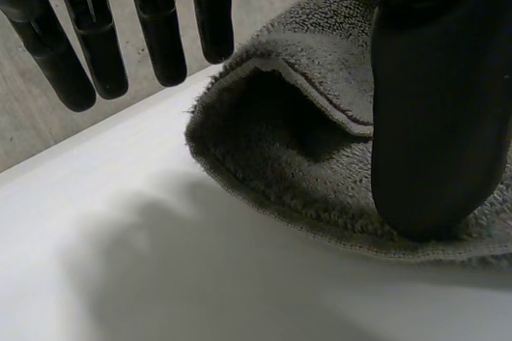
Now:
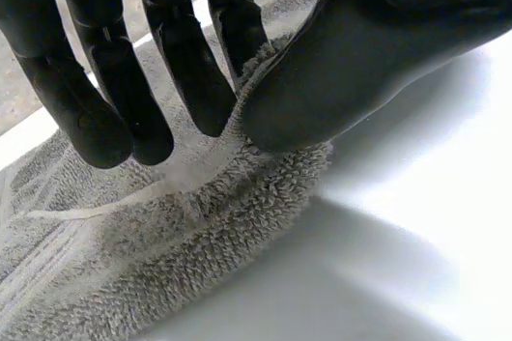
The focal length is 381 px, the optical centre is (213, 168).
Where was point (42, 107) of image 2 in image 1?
out of view
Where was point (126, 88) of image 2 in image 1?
moved
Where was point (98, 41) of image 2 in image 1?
moved
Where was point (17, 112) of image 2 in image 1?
out of view
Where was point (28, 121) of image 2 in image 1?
out of view
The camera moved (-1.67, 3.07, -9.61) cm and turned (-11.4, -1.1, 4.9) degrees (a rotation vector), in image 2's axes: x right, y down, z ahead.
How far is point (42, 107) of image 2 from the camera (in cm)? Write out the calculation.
Match in image 1: out of view, so can't triangulate
Depth ≈ 65.5 cm
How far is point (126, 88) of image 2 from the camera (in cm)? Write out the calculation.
Match in image 1: it moved, so can't triangulate
Depth ≈ 13.6 cm
